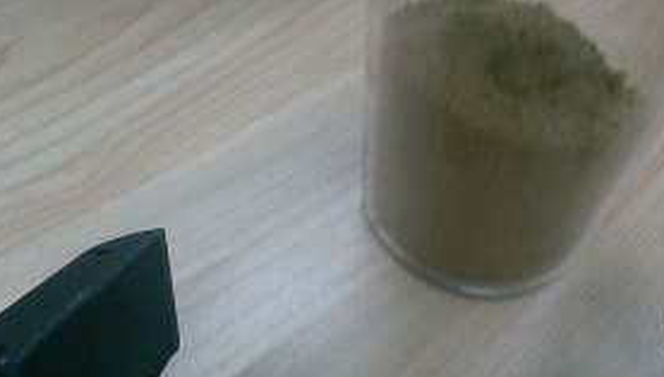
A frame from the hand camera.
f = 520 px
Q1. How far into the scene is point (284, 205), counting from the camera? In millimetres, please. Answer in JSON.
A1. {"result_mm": 136}

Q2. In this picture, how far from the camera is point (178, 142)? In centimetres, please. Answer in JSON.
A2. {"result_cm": 15.1}

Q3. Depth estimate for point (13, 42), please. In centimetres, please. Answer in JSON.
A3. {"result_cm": 18.4}

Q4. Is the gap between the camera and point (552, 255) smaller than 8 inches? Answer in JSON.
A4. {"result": true}

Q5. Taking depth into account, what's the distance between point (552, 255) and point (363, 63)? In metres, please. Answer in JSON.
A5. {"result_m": 0.093}

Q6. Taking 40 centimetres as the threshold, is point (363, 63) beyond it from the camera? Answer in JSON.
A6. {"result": false}

